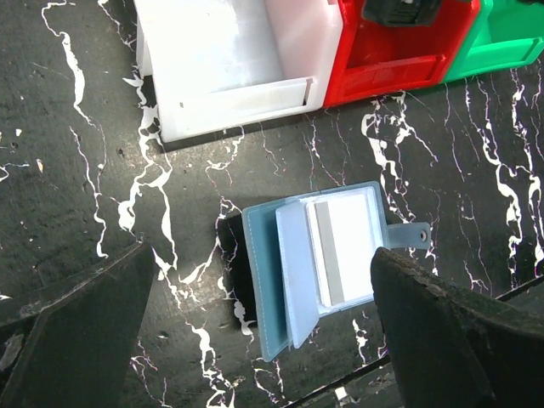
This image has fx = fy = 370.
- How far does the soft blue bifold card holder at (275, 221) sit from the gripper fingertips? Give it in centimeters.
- 9.7 cm
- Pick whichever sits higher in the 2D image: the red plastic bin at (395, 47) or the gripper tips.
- the red plastic bin at (395, 47)
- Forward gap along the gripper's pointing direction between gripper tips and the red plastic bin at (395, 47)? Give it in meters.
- 0.240 m
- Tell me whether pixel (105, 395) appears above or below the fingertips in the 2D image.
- below
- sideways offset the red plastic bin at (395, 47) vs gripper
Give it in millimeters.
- 119 mm to the right
